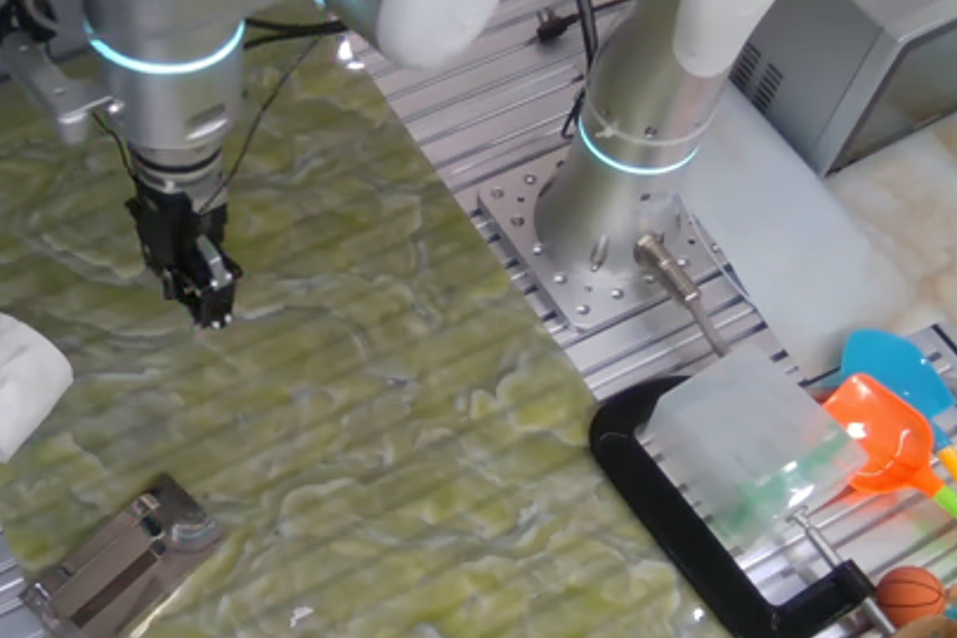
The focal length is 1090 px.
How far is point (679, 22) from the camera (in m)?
0.908
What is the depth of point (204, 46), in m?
0.673
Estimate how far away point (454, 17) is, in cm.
64.4
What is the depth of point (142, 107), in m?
0.706
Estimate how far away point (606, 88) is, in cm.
102.8
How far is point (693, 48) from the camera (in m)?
0.931
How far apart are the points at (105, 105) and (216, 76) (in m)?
0.084
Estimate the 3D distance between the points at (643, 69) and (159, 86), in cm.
48.4
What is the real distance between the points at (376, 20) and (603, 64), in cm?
45.1
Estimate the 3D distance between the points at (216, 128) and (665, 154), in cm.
50.8
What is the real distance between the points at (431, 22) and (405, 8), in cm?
1.9
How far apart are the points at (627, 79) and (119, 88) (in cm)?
50.5
